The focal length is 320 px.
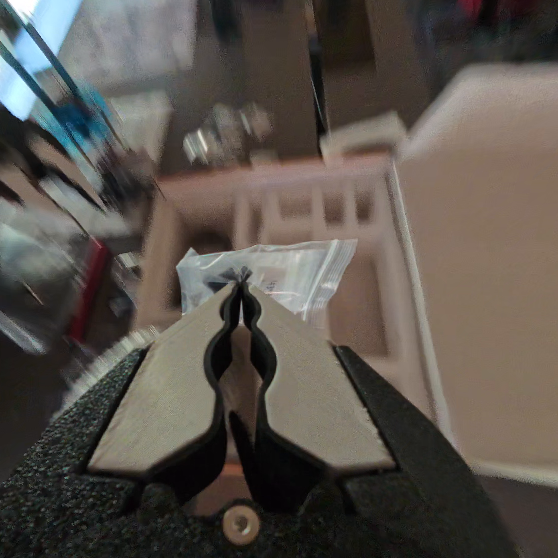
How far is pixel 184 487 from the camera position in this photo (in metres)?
0.06

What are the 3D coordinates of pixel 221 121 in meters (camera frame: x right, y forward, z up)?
(-0.108, 0.604, 0.273)

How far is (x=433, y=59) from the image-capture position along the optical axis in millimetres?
2404

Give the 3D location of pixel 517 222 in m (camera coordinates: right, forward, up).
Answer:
(0.233, 0.361, 0.052)

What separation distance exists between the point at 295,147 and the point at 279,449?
54.7cm

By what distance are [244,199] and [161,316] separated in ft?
0.59

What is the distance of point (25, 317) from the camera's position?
1.425 ft

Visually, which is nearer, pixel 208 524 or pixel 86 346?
pixel 208 524

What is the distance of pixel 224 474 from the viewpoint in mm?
285

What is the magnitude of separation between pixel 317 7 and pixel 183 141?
1.366 ft

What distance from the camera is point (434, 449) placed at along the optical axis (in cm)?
6.7

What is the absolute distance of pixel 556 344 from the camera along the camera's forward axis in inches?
11.52

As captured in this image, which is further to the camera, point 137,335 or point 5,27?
point 5,27

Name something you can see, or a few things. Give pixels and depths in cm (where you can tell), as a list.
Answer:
- foam-lined box [318,208]: 39.6 cm
- clear zip bag [293,279]

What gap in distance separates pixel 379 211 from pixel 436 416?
221mm

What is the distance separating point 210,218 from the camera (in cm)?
44.9

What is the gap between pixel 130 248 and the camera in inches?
19.01
